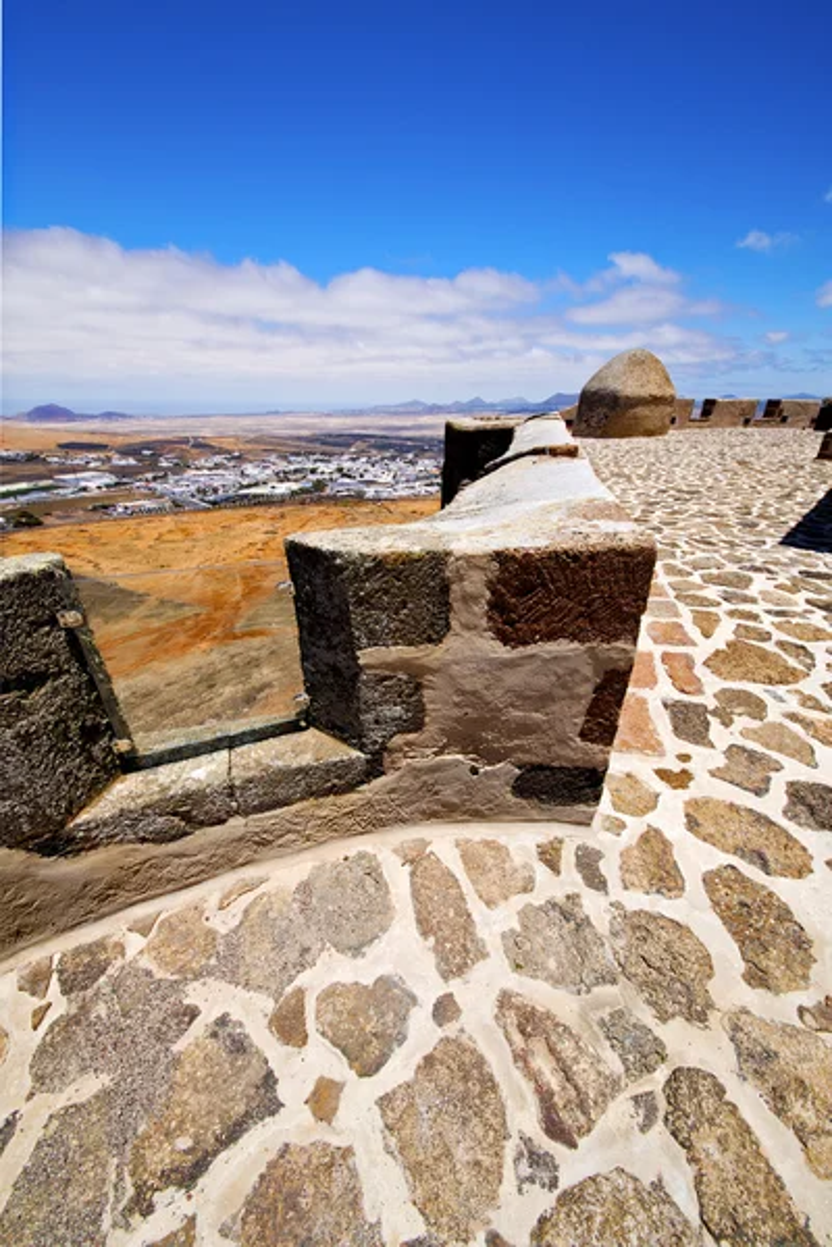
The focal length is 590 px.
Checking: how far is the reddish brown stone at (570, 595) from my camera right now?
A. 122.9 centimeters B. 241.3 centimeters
A
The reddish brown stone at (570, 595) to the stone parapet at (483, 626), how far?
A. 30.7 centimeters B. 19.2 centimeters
B
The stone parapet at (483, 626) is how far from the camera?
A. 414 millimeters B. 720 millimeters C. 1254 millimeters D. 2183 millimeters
C
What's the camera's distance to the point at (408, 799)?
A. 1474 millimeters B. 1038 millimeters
A
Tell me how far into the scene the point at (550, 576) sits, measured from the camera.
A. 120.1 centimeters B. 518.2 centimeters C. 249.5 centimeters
A
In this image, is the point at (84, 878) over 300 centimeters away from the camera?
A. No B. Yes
A
